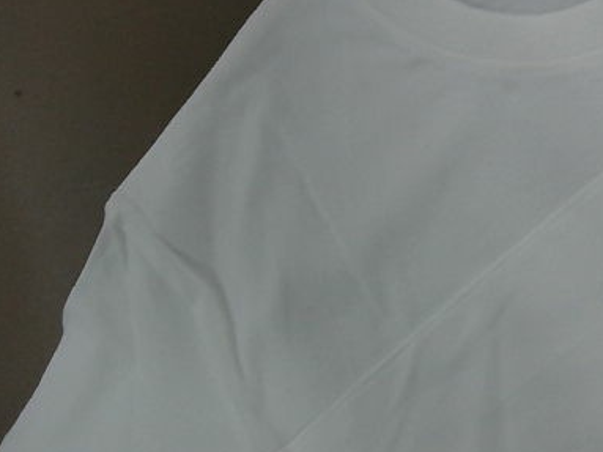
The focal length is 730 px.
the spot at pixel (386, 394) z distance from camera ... 0.308 meters.
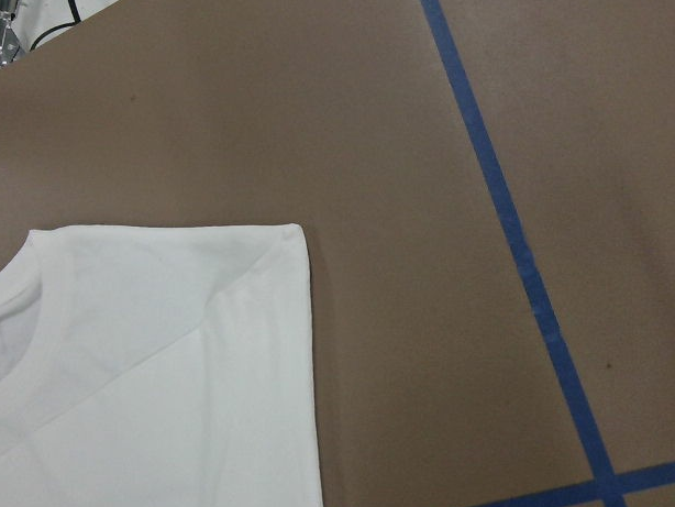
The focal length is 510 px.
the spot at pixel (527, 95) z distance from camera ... 0.286 meters.
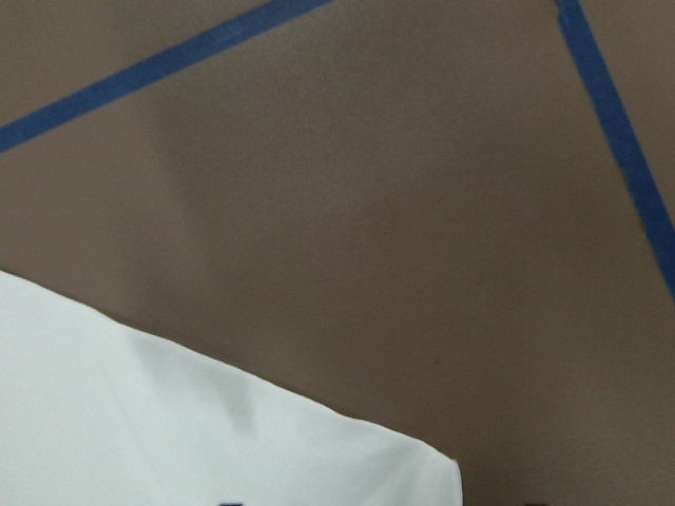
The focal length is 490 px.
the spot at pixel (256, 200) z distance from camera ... 0.195 meters.
